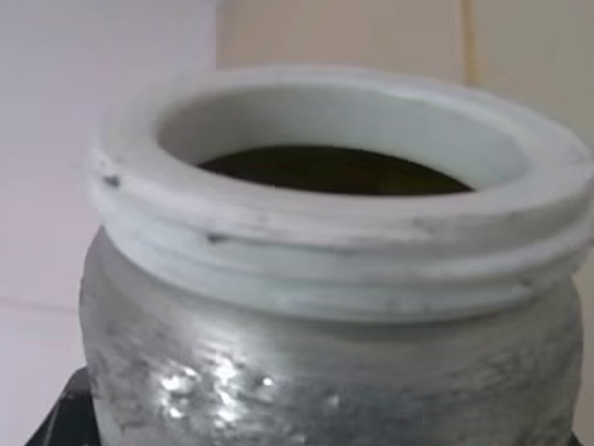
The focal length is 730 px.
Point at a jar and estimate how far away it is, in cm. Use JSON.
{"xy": [336, 358], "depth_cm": 5.2}
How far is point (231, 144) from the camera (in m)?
0.067
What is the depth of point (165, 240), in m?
0.053
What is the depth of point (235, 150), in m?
0.068
